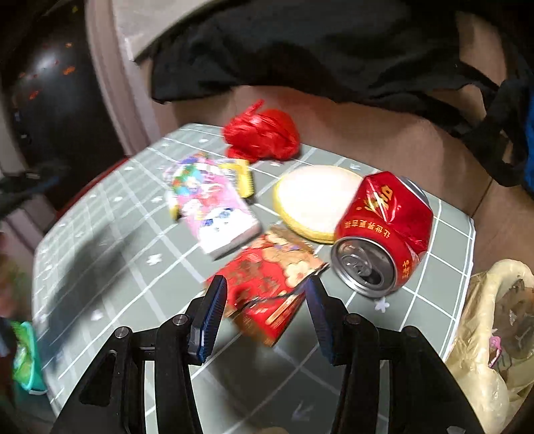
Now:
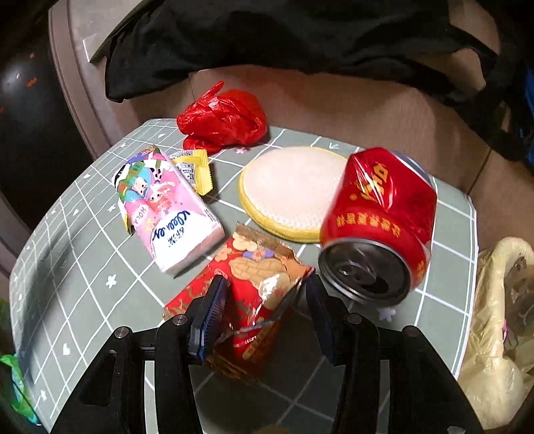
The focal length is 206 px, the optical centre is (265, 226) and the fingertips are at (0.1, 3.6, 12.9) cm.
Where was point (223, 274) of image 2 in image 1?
[257, 258]
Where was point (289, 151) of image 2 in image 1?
[317, 168]
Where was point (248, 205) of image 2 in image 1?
[280, 210]
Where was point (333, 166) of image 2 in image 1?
[351, 184]
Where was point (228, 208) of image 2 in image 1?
[263, 211]
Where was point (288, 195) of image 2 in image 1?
[312, 204]
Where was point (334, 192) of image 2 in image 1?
[347, 204]
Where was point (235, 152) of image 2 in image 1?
[270, 164]
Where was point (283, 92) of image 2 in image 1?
[315, 115]
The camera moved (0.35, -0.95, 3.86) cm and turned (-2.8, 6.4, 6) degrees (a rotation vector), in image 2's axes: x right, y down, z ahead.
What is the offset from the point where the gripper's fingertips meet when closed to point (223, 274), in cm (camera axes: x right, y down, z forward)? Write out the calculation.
Same point in image 1: (257, 258)
Lens distortion: small
Without the rotation = (257, 258) rotated by (2.8, -6.4, -6) degrees = (237, 250)
Disparity in y = 250 - 274 = -24 px
Pixels from centre = 250 - 226 = 24 px
Depth = (focal length * move down - pixels from centre * move ahead) / disparity = (206 * (-0.95) - 24 * 3.86) / (-24) = (-195.7 - 92.64) / (-24) = -288.34 / (-24) = 12.0 cm
Right of the camera = (x - centre x) * depth / focal length = (223 - 265) * 12.0 / 206 = -2.4 cm
Down from the camera = (y - centre y) * depth / focal length = (274 - 226) * 12.0 / 206 = 2.8 cm
Offset = (right, down, depth) - fingertips = (-2.4, 2.8, 12.0) - (0.1, 3.6, 12.9) = (-2.5, -0.8, -0.9) cm
If I closed now, would that point be between the fingertips? maybe
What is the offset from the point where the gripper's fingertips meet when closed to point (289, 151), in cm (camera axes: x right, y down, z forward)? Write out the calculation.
Same point in image 1: (317, 168)
Lens distortion: small
Without the rotation = (317, 168) rotated by (2.8, -6.4, -6) degrees = (287, 154)
Disparity in y = 154 - 151 = 3 px, too small to triangulate
Depth by eye ~ 18.3 cm
Right of the camera ~ 2.2 cm
Down from the camera ~ -7.1 cm
Offset = (right, down, depth) - fingertips = (2.2, -7.1, 18.3) - (0.1, 3.6, 12.9) = (2.1, -10.7, 5.4) cm
If I closed now, would that point be between the fingertips? no
